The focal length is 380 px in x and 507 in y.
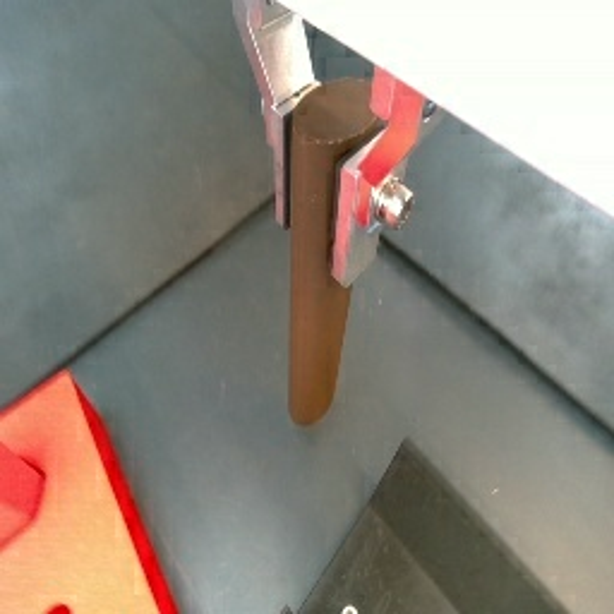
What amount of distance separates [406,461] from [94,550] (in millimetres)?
169

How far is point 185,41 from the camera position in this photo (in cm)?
31.6

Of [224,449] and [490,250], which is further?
[490,250]

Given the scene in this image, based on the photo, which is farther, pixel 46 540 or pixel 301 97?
pixel 46 540

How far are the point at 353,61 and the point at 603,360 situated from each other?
0.280m

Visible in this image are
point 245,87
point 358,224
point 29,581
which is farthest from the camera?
point 245,87

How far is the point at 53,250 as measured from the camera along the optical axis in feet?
0.891

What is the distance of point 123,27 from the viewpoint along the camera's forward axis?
290mm

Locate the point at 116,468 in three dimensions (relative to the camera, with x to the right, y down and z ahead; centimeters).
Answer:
(-11.4, 7.4, 23.2)

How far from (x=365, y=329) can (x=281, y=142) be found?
0.606ft

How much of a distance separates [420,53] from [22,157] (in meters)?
0.288

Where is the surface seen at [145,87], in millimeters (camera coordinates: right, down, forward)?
(-124, -134, 300)

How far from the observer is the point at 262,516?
23.6 centimetres

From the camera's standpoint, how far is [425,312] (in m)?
0.312

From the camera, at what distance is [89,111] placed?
0.919 feet

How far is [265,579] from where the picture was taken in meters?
0.220

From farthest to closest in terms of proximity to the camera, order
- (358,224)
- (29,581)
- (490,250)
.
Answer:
(490,250)
(29,581)
(358,224)

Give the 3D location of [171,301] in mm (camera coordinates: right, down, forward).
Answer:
(-107, -5, 314)

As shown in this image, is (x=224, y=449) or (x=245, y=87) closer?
(x=224, y=449)

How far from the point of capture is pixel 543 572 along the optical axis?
0.224 meters

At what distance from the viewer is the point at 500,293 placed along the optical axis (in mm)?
291

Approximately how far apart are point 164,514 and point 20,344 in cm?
14.0

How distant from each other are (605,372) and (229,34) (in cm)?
36.0
